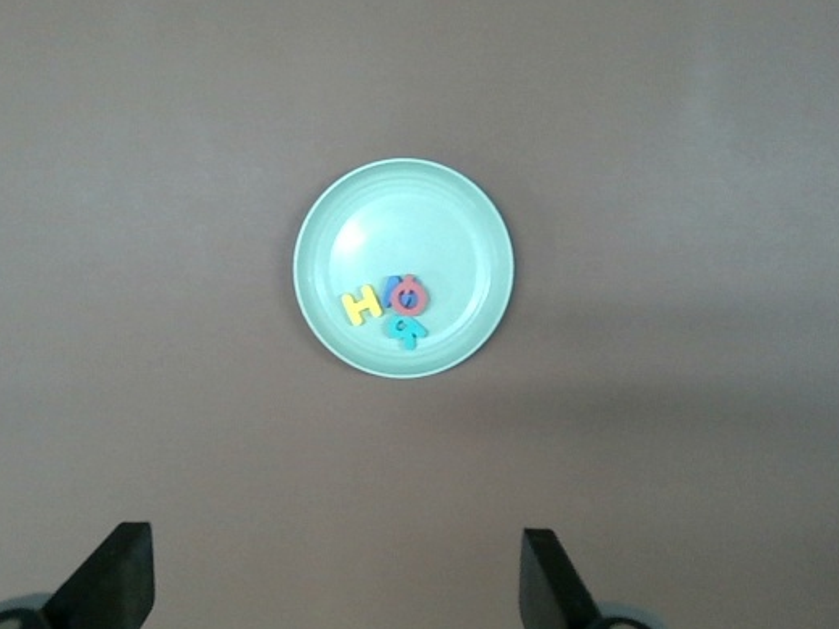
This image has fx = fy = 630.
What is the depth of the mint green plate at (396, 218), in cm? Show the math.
Actual size ~ 20.1 cm
Opposite edges: (326, 345), (481, 190)
Apparent size = sqrt((481 - 326)**2 + (345 - 190)**2) = 219 px
Distance = focal length * actual size / apparent size = 630 * 20.1 / 219 = 57.8 cm
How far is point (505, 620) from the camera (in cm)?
63.4
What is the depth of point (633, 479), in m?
0.614
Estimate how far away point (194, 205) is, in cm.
59.5
